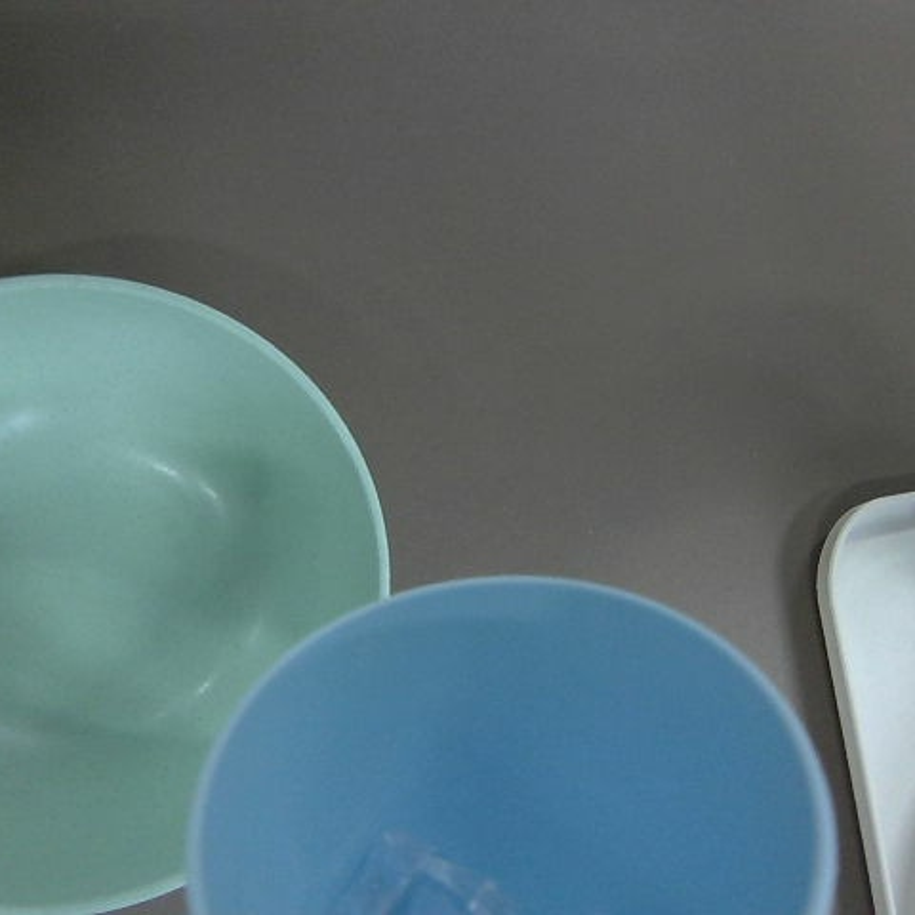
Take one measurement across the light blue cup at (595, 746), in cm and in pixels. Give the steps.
Real size ≈ 9.4 cm
Edges: (216, 746), (811, 746)
Size in the image = 811 - 216 = 595 px
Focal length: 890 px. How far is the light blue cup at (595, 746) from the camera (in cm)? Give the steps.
Depth = focal length × real size / size in the image = 890 × 9.4 / 595 = 14.1 cm
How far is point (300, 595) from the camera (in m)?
0.24
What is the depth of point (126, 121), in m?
0.26
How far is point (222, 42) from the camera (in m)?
0.27
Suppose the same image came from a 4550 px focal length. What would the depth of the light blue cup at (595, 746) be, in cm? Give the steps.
Depth = focal length × real size / size in the image = 4550 × 9.4 / 595 = 71.9 cm
